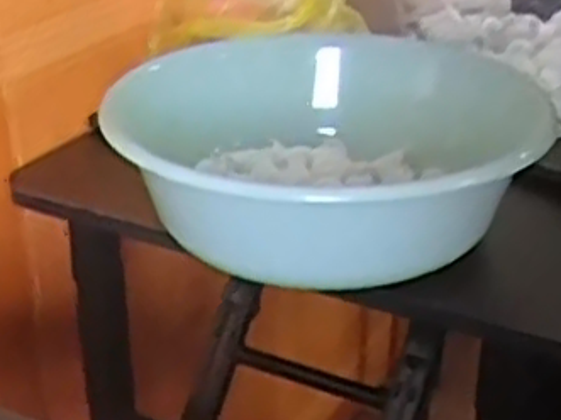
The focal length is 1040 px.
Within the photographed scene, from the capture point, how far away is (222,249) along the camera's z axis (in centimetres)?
65.9

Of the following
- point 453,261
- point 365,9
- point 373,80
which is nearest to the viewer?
point 453,261

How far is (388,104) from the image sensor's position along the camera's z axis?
809mm

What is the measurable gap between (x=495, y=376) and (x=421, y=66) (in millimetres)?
230

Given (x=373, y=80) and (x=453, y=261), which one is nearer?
(x=453, y=261)

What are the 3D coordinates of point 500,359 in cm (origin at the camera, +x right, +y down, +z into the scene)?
(14.0, 9.5, 66.0)

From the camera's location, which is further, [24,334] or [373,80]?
[24,334]

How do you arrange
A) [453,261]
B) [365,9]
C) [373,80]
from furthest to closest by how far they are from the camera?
[365,9], [373,80], [453,261]

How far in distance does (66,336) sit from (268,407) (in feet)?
2.054

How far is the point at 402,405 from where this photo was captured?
0.776m

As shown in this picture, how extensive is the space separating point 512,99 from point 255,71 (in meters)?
0.188

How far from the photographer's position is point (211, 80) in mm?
754

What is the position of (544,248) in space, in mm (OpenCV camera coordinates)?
(197, 29, 781)

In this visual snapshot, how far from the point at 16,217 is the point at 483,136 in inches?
15.29

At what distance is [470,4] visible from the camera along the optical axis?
1086mm

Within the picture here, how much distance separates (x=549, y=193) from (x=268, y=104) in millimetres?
216

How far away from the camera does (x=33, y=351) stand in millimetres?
946

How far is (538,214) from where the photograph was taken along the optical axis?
0.771 meters

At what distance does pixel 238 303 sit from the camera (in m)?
0.887

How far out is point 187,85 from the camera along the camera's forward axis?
2.445ft

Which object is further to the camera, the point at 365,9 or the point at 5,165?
the point at 365,9

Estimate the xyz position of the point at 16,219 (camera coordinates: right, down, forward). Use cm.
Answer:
(-22.0, 0.8, 86.3)

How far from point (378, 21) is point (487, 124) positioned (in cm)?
23.8
